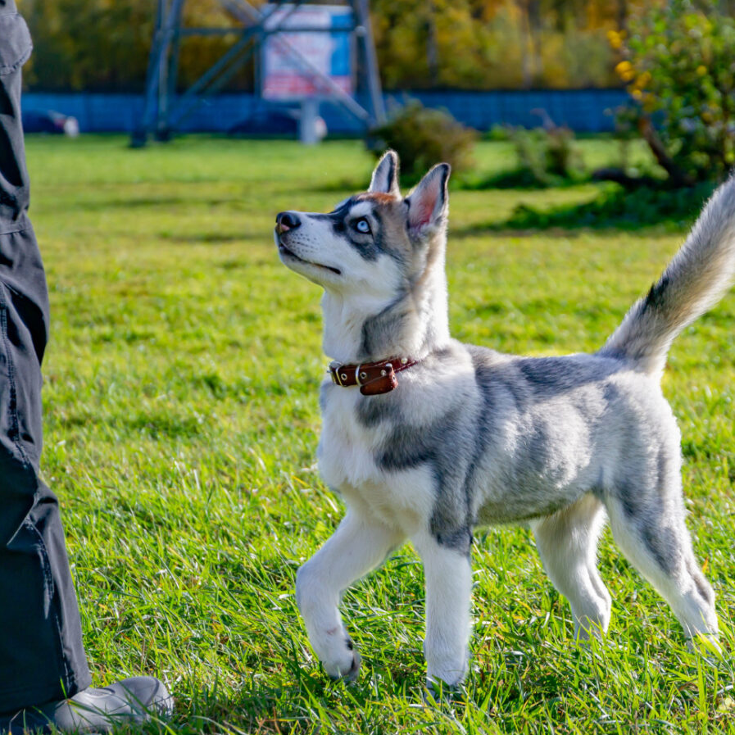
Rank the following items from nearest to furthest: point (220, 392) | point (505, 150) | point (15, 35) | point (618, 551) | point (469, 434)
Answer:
point (15, 35) < point (469, 434) < point (618, 551) < point (220, 392) < point (505, 150)

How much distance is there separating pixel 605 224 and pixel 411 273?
986 centimetres

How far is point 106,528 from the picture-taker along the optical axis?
363 centimetres

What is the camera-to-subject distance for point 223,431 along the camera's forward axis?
4.75 metres

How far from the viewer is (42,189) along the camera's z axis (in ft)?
61.4

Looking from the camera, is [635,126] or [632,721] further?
[635,126]

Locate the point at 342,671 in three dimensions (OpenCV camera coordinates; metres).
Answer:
(-0.07, 0.79, 2.67)

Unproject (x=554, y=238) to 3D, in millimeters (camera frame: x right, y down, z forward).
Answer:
(2039, -1404, 11218)

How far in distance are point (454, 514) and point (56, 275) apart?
7.32 metres

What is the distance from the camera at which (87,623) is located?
2.95 meters

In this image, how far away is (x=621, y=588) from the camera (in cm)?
320

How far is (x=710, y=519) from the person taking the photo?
3574 millimetres

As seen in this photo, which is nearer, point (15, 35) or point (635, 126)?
point (15, 35)

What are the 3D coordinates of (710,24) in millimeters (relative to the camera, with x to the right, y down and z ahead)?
(3997, -3987, 11960)

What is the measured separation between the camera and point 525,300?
7687mm

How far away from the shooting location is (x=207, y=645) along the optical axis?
2.90 meters

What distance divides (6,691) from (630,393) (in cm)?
181

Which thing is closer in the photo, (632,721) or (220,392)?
(632,721)

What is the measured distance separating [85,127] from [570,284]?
141 ft

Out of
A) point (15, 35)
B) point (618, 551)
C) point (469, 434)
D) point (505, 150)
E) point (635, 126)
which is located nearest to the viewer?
point (15, 35)

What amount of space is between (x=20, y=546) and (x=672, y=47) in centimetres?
1130

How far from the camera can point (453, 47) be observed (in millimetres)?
51015

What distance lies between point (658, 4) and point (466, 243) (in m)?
4.23
